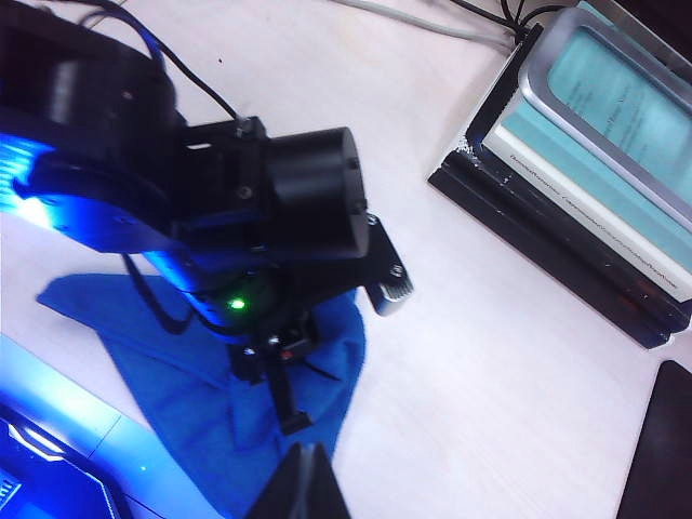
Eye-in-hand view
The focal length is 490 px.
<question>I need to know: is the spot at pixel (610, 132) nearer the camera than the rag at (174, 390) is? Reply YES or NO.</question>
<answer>NO.</answer>
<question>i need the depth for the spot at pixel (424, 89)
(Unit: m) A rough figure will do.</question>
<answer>Roughly 0.53 m.</answer>
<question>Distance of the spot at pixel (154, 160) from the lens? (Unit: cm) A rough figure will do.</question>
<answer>Roughly 17 cm.</answer>
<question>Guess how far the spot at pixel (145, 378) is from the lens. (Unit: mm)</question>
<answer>Roughly 355 mm.</answer>
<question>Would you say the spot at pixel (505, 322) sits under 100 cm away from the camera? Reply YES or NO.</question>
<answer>YES.</answer>
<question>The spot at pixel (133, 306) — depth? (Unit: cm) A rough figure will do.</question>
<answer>Roughly 37 cm.</answer>
